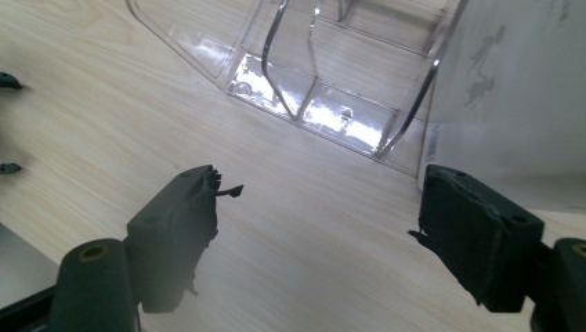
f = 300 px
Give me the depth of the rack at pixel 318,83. 27.4 centimeters.
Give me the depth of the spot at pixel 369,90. 26.5 centimeters.
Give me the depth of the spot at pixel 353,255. 25.6 centimeters.
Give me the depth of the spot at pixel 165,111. 30.3 centimeters.
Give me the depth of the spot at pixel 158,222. 6.6 centimeters.
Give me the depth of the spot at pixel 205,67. 29.9 centimeters.
